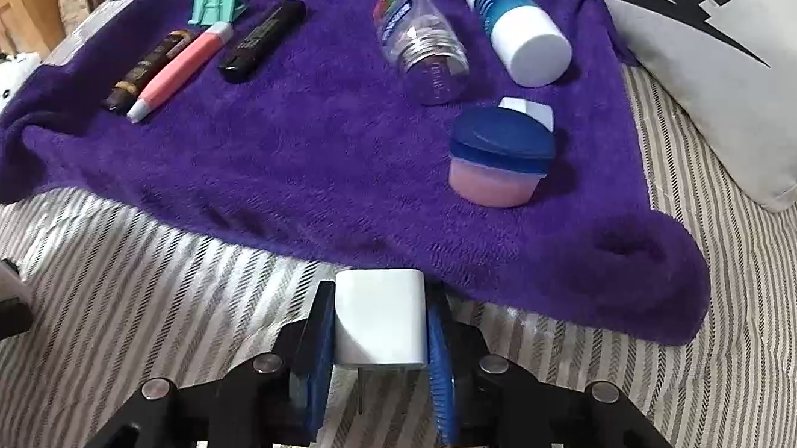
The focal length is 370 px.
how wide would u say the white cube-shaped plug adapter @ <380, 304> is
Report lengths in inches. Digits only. 1.0
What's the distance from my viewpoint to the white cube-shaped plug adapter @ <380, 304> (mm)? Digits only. 101
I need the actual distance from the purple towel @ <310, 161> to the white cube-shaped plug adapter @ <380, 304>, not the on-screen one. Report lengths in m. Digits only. 0.078
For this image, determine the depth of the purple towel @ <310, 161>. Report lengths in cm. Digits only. 15.7
